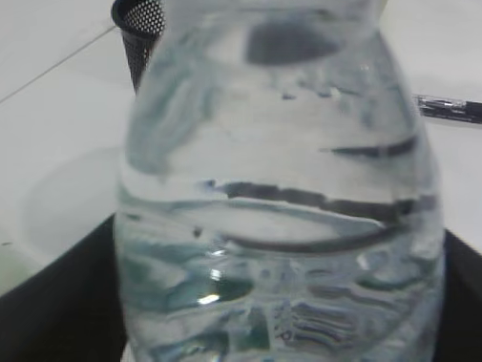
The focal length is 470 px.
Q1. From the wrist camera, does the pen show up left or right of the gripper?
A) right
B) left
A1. A)

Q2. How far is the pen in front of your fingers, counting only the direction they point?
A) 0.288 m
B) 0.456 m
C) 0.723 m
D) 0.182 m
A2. D)

